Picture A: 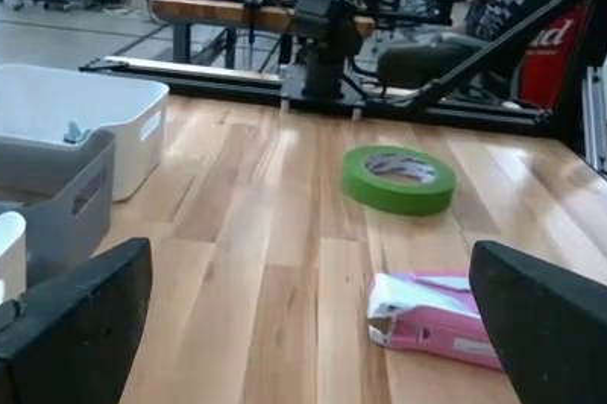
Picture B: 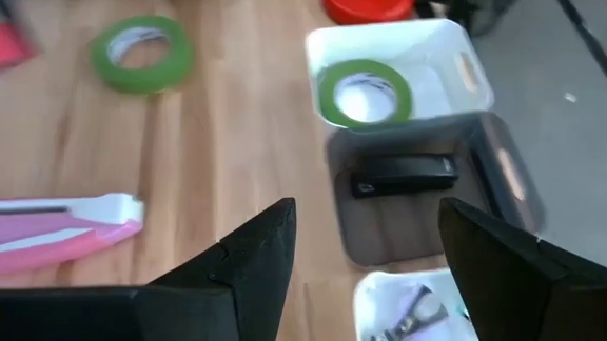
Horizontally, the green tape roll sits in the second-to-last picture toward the right.
